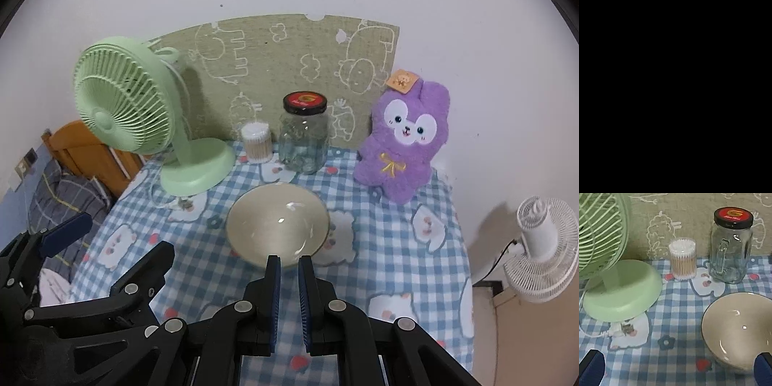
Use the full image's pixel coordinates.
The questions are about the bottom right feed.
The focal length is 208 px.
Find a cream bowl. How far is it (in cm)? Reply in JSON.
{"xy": [747, 329], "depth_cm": 30.1}
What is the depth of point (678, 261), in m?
0.40
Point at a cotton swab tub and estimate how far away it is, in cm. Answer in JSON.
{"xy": [683, 259], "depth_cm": 39.6}
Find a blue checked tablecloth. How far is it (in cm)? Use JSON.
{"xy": [662, 384], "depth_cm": 28.2}
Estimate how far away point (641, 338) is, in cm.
34.0
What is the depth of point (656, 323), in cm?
36.1
